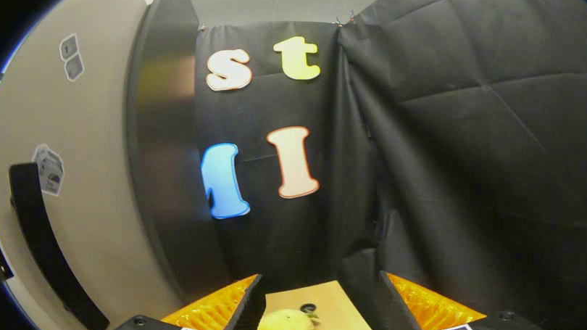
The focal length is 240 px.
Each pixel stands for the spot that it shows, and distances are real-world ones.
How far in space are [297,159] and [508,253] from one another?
817mm

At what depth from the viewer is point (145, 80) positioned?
0.28 metres

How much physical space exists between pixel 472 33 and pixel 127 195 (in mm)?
777

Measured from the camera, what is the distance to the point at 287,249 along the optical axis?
89.5 centimetres

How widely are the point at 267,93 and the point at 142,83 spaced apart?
0.68 meters

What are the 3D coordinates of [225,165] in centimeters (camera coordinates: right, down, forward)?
(-24.7, 0.0, 80.7)

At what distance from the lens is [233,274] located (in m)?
0.82

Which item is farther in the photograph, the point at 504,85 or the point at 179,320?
the point at 504,85

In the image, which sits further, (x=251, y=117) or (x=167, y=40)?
(x=251, y=117)

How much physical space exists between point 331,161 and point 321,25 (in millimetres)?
808

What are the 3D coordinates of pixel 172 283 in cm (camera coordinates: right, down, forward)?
(-18.7, 19.0, 26.7)

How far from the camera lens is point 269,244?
876mm

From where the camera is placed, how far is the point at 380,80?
0.74 m

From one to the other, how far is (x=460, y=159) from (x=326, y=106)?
24.64 inches

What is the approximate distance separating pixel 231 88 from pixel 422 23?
0.74 metres

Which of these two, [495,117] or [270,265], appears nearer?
[495,117]

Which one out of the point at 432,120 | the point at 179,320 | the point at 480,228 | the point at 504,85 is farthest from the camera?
the point at 432,120

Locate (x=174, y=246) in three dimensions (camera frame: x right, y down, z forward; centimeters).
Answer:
(-19.4, 13.9, 31.2)

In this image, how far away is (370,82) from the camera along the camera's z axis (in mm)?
821

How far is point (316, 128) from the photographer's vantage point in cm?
95.5

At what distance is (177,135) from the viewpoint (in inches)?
17.02

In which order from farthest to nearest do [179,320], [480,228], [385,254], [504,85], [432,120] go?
[385,254]
[432,120]
[480,228]
[504,85]
[179,320]

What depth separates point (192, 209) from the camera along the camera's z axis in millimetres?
454
